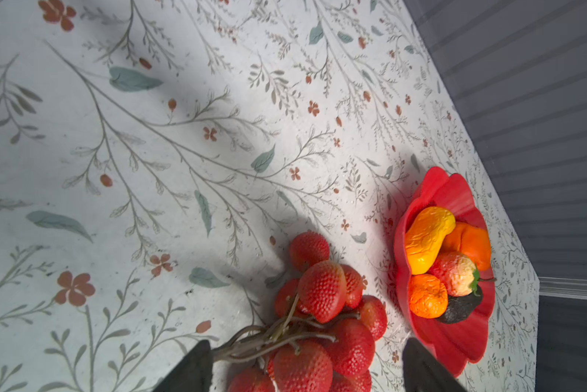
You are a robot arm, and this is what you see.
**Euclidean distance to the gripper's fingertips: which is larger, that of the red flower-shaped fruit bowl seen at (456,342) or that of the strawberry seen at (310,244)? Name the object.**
the red flower-shaped fruit bowl

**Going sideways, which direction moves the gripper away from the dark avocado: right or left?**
left

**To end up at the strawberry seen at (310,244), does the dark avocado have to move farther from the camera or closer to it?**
closer

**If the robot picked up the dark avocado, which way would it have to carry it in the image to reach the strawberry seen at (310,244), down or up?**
up

